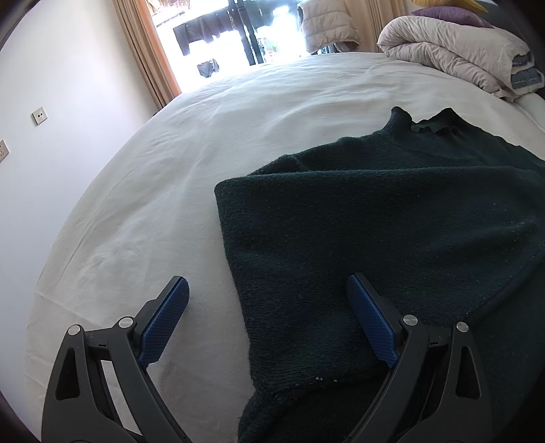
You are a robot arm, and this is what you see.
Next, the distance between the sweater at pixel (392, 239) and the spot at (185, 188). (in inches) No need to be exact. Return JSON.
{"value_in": 8}

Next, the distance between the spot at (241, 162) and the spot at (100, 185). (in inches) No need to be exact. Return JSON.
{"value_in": 12}

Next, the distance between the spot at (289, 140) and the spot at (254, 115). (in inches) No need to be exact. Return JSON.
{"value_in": 5}

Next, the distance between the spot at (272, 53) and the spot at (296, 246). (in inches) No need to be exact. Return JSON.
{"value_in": 131}

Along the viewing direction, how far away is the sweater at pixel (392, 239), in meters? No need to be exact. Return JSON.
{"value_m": 0.11}

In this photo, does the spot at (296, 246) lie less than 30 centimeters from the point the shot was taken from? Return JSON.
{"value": true}

